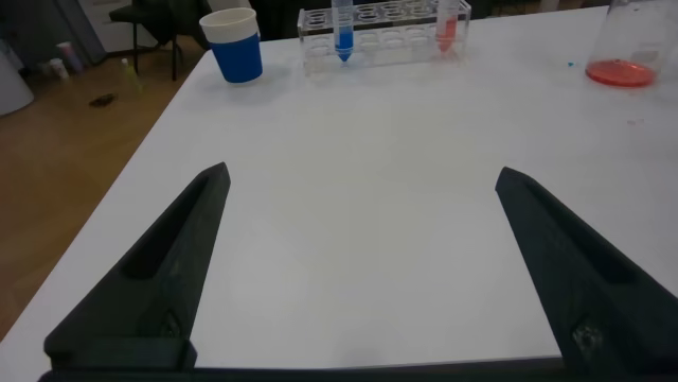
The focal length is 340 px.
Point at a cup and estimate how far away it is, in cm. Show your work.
Pixel: (229, 25)
Opposite edges: (212, 49), (258, 42)
Size in pixels = √((258 - 212)² + (49 - 42)²) = 47 px
Physical size ≈ 6.3 cm
Depth = focal length · physical size / size in pixels = 340 · 6.3 / 47 = 45.6 cm
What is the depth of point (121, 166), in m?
1.65
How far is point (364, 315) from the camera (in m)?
0.23
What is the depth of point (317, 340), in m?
0.22
